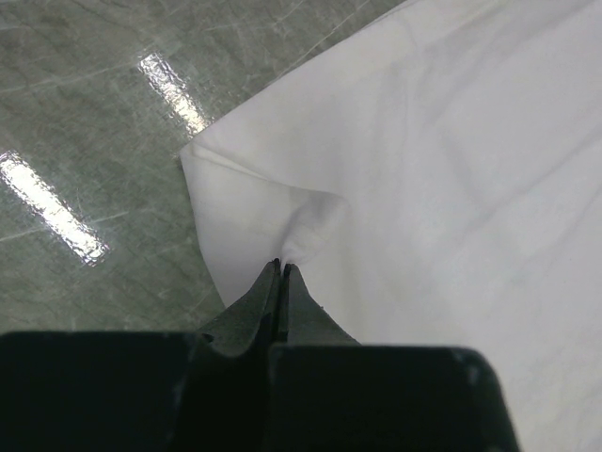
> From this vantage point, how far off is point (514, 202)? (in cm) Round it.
Roughly 28 cm.
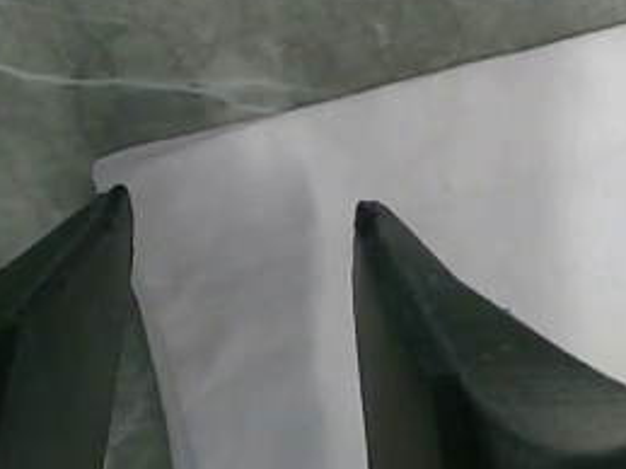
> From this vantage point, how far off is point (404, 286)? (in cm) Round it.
Roughly 11 cm.
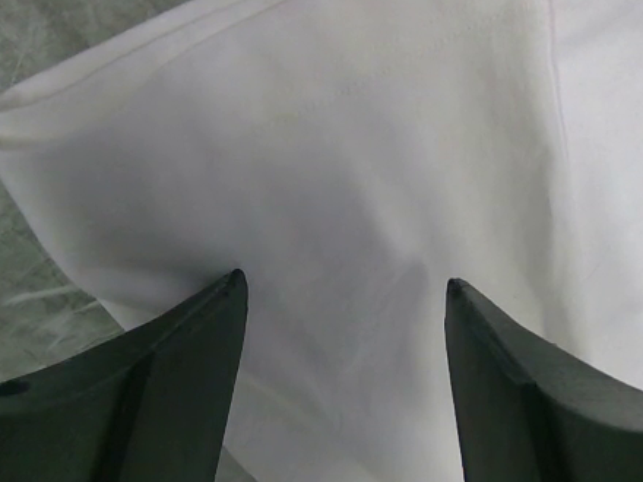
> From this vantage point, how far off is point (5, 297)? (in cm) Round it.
Roughly 14 cm.
